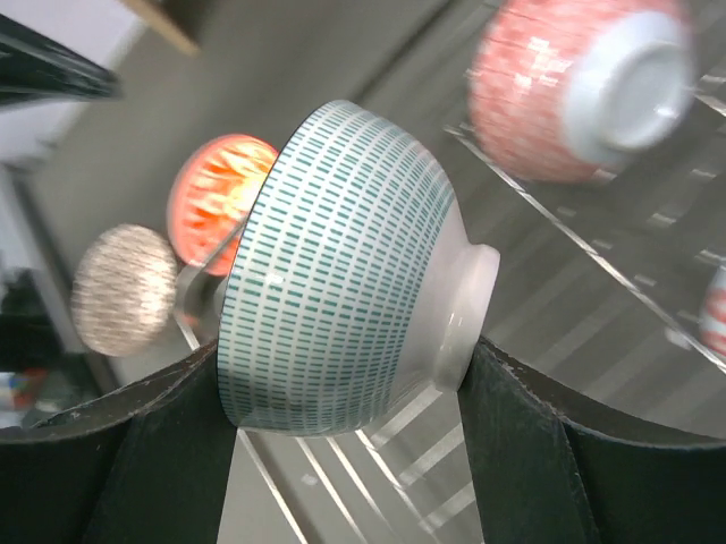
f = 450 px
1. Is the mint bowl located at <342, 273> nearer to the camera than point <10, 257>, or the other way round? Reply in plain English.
The mint bowl located at <342, 273> is nearer.
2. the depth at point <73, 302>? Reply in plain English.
0.503 metres, roughly.
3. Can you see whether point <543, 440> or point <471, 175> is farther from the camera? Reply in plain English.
Point <471, 175>.
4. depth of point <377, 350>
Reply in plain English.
0.109 metres from the camera.
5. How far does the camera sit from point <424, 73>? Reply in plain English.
Around 0.368 metres.
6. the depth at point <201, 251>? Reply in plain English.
0.375 metres, roughly.
